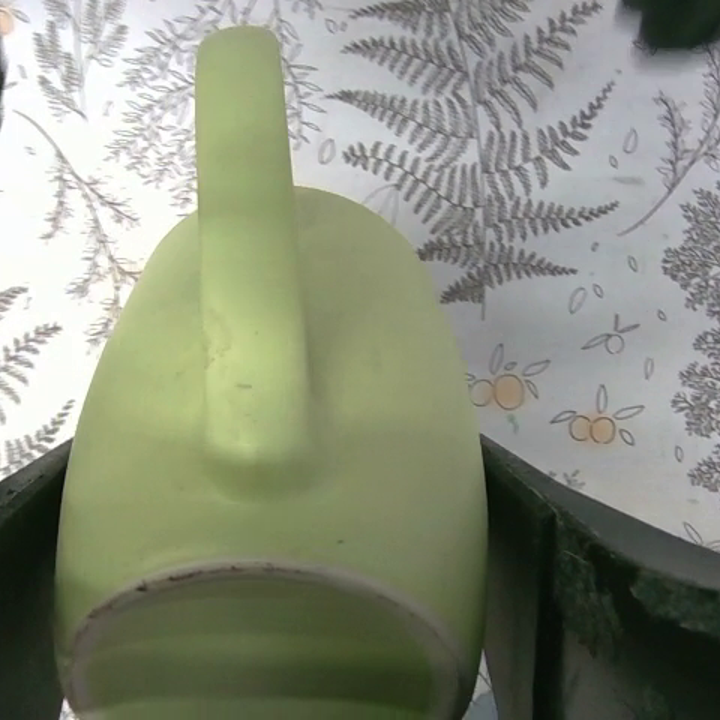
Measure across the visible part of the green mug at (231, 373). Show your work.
True size ≈ 6.2 cm
Edge pixels: (96, 373), (464, 373)
Size in the image = 464 - 96 = 368 px
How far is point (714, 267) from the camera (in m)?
0.231
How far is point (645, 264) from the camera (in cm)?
23.3
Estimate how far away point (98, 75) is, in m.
0.244
